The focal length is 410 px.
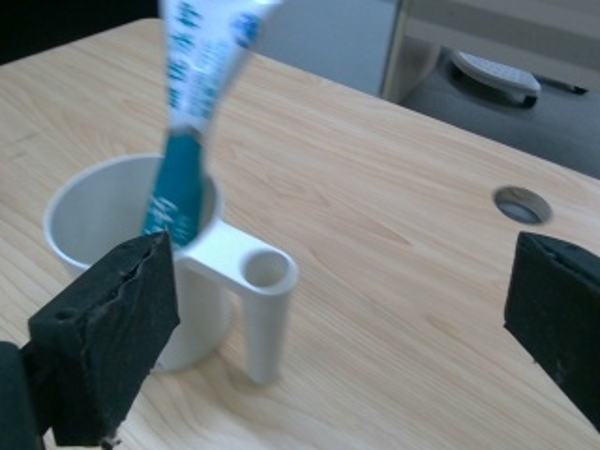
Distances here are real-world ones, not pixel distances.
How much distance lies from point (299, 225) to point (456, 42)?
1201mm

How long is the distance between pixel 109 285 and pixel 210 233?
10.0cm

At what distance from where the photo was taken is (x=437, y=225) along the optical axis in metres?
0.32

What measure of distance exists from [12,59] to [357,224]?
1417mm

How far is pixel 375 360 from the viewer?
24.0 centimetres

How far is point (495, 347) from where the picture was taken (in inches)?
9.83

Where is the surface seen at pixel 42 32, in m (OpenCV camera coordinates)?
(-0.807, -0.602, 1.276)

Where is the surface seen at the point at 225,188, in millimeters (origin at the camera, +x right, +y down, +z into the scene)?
(-61, -30, 338)

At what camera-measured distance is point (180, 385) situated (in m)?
0.22

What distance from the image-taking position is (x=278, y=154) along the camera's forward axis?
37.3cm

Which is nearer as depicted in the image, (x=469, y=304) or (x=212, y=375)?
(x=212, y=375)

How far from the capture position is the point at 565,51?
1102 mm

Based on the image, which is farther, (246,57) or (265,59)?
(265,59)

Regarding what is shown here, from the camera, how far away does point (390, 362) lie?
24.0 centimetres

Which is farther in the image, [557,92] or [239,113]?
[557,92]

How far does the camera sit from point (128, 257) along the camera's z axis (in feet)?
0.26

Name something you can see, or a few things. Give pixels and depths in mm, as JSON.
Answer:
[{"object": "handle", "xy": [267, 289], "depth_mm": 157}, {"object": "tube", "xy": [195, 85], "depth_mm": 152}, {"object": "cup", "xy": [98, 218], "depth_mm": 206}]

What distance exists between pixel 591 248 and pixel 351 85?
130.9 cm
